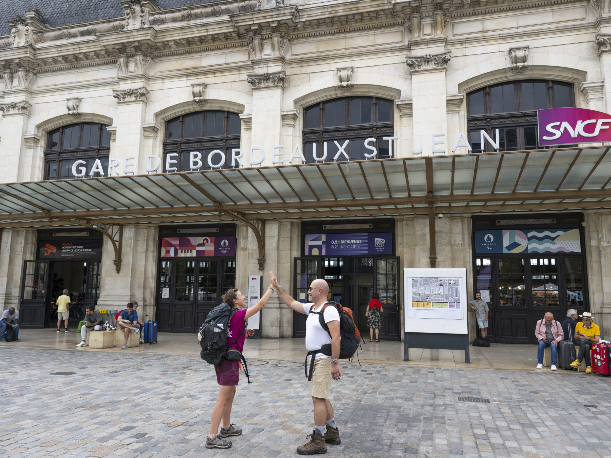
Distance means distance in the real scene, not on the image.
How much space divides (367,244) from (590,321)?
25.0 feet

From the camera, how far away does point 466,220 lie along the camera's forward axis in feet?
49.9

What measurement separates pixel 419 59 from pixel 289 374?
38.5 ft

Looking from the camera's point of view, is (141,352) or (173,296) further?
(173,296)

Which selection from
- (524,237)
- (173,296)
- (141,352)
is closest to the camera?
(141,352)

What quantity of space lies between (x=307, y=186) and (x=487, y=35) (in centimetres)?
876

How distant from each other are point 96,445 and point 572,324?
1035 cm

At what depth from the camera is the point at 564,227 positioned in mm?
14700

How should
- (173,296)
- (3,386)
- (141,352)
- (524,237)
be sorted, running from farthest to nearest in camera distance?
(173,296), (524,237), (141,352), (3,386)

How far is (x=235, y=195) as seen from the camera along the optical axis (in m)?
13.8

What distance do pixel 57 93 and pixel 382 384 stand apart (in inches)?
760

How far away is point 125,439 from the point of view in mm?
5327

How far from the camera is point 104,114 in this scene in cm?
1917

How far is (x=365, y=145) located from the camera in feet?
45.7

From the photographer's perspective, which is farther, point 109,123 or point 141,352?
point 109,123

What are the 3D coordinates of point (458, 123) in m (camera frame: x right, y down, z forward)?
(5.34, -3.67, 15.44)

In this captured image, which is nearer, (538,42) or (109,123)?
(538,42)

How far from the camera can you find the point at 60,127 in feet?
66.9

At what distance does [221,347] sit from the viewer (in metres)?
5.05

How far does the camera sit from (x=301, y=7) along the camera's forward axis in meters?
16.8

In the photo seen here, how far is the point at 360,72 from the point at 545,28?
6.34 metres

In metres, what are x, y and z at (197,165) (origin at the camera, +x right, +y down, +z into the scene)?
(-3.69, -2.16, 15.34)

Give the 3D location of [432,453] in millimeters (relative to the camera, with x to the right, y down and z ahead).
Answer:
(1423, 2503, 4959)
